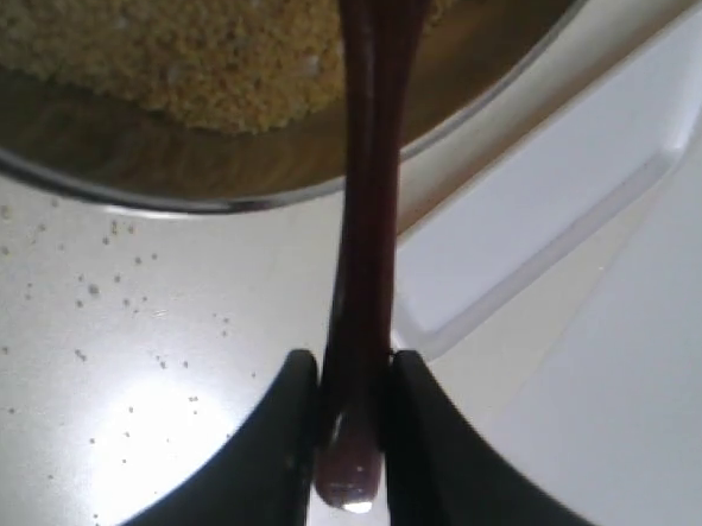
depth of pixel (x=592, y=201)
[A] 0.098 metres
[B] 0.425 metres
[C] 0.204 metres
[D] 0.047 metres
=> [B]
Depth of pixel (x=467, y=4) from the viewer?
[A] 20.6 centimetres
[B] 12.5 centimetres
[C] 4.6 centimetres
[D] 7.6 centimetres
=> [B]
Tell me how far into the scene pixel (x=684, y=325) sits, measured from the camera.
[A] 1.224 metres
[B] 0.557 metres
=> [B]
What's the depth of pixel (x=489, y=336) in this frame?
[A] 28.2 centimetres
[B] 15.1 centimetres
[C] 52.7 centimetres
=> [C]
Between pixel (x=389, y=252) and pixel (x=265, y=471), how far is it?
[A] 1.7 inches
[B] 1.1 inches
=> [A]
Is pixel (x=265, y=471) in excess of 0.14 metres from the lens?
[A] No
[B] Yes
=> [A]
